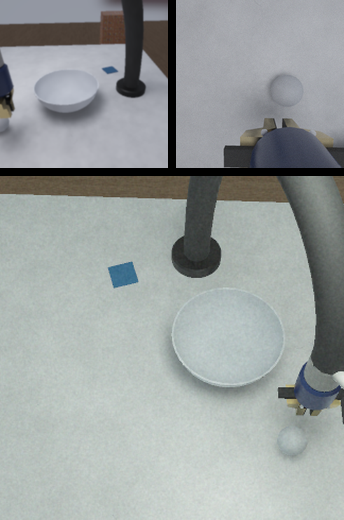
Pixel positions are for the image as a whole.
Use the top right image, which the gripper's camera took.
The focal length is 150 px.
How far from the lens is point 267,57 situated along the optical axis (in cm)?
21.3

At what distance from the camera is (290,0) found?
0.664 ft

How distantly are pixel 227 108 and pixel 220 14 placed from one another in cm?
13.8

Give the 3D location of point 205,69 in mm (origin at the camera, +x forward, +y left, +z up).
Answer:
(218, 81, 22)

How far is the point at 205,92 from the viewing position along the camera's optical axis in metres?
0.223

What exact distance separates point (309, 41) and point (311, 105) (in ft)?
0.307

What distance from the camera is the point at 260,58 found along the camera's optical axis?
0.214 metres

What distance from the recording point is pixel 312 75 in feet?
0.706

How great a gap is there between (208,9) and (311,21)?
147 mm

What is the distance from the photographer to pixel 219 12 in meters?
0.207

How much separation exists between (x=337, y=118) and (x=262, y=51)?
0.494 feet

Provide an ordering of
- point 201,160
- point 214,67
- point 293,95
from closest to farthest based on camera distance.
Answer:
point 293,95, point 214,67, point 201,160

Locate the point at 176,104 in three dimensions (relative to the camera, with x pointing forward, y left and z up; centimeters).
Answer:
(22.7, 12.9, -3.2)

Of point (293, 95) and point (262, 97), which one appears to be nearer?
point (293, 95)

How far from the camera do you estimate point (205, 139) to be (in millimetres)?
233

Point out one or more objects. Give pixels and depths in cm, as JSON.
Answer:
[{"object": "ball", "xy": [287, 90], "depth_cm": 17.6}]

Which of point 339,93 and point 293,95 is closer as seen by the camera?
point 293,95

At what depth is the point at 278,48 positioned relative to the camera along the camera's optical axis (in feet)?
0.693
